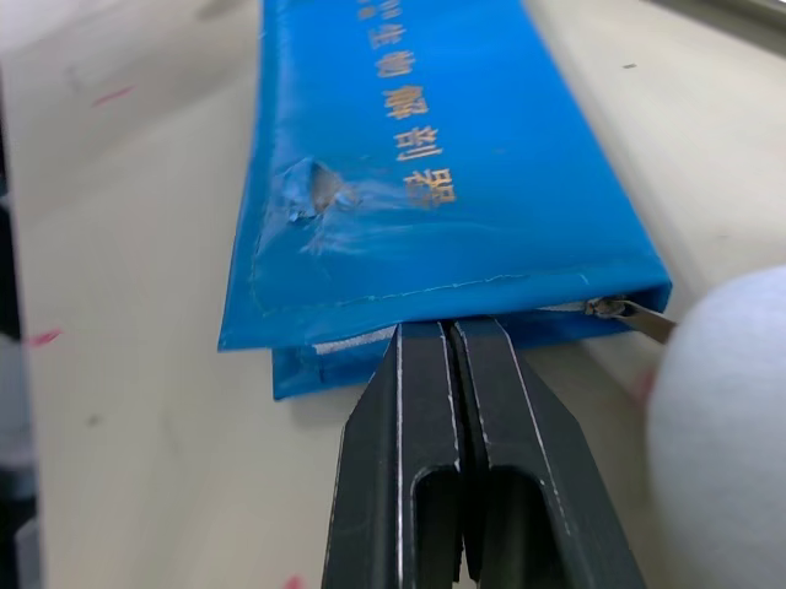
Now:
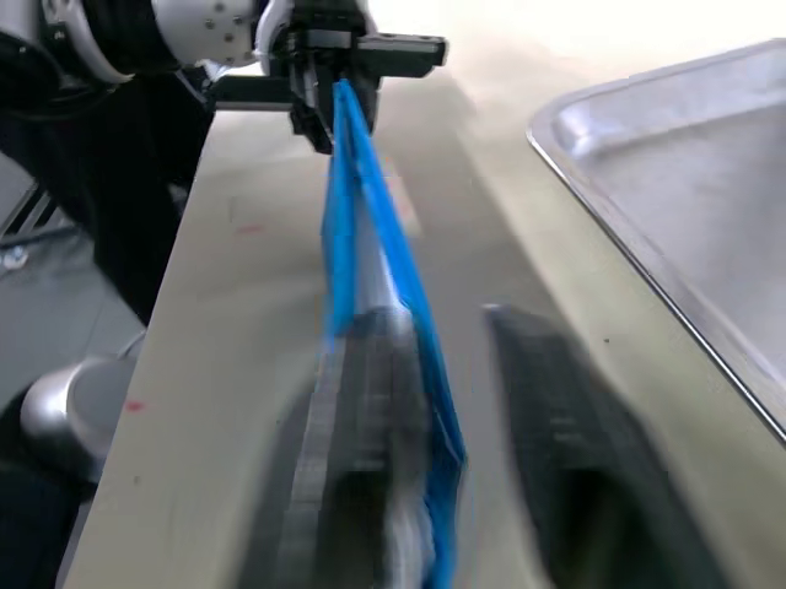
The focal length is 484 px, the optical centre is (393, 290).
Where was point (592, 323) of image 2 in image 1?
[609, 59]
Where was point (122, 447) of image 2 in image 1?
[57, 401]
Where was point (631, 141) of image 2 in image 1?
out of view
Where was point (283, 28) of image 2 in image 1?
out of view
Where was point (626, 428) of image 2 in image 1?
on the gripper
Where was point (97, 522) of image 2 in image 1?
[66, 504]
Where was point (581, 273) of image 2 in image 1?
[568, 18]
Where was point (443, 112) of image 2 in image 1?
out of view
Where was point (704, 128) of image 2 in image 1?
out of view
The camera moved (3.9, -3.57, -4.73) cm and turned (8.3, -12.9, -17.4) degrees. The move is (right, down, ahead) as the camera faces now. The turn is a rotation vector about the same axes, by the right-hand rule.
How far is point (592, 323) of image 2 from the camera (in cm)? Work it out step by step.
In image 1: (609, 59)
Lens distortion: small
Corrected for the turn = (609, 59) rotated by (-8.3, 12.9, 17.4) degrees = (798, 209)
Shift in x = 798 - 592 = 206 px
Pixels from centre = 798 - 393 = 405 px
Depth = (focal length × move right - pixels from centre × move ahead) / shift = (484 × 3.9 - 405 × (-4.73)) / 206 = (1887.6 - (-1915.65)) / 206 = 3803.25 / 206 = 18.5 cm
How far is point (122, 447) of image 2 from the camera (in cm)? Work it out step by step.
In image 1: (57, 401)
Lens distortion: small
Corrected for the turn = (57, 401) rotated by (-8.3, 12.9, 17.4) degrees = (166, 376)
Shift in y = 376 - 447 = -71 px
Pixels from centre = 376 - 290 = 86 px
Depth = (focal length × move down - pixels from centre × move ahead) / shift = (484 × (-3.57) - 86 × (-4.73)) / (-71) = (-1727.88 - (-406.78)) / (-71) = -1321.1 / (-71) = 18.6 cm
